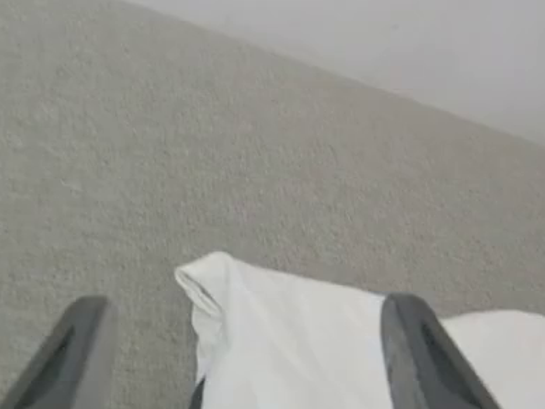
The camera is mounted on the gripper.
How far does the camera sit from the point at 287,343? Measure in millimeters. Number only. 247
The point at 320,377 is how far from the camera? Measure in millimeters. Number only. 243
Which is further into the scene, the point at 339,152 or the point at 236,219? point at 339,152
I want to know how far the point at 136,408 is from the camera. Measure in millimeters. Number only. 220
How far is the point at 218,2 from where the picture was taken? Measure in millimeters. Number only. 592
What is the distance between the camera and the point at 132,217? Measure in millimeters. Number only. 278
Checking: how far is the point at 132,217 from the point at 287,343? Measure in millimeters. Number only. 82
